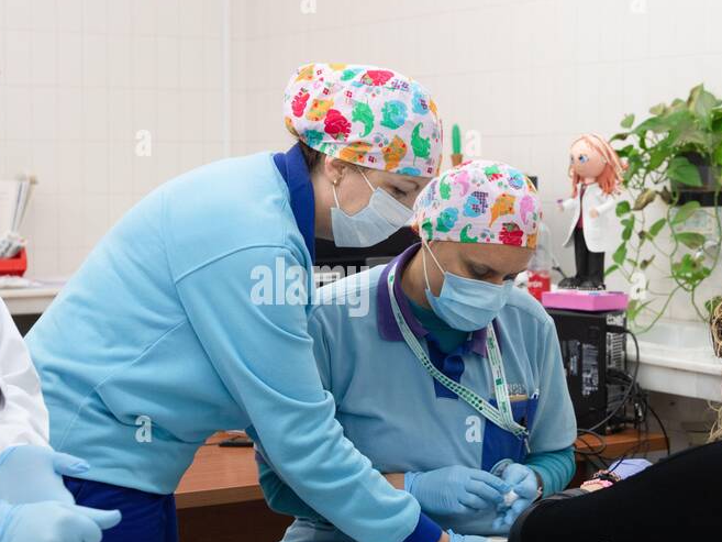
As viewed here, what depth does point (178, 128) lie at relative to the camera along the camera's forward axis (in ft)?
19.6

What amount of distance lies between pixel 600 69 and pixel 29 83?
2.53m

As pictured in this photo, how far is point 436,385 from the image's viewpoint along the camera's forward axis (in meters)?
2.52

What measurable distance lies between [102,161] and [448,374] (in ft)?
11.8

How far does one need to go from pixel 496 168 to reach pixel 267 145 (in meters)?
3.65

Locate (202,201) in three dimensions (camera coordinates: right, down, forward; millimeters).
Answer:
(-267, -116, 2162)

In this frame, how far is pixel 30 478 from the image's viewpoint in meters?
1.61

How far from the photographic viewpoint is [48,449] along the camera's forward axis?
5.45 ft

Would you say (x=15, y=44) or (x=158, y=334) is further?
(x=15, y=44)

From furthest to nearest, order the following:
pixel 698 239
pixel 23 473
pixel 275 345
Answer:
pixel 698 239 > pixel 275 345 > pixel 23 473

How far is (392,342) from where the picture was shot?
2.51 meters

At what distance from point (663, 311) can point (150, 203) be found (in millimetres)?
2407

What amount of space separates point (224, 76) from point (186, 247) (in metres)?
4.08

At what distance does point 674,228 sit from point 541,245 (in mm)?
530

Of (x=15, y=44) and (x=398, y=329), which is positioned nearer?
(x=398, y=329)

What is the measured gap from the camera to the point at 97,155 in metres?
5.77

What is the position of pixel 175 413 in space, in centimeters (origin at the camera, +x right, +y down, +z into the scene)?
(-33, 25, 222)

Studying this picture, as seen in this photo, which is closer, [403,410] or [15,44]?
[403,410]

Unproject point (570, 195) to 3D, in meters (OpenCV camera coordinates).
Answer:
(0.73, -0.26, 4.53)

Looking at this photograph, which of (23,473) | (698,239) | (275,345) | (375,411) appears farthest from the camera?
(698,239)

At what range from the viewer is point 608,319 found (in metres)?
3.87

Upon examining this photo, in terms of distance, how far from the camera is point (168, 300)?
2194 mm

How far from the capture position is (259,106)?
604 centimetres
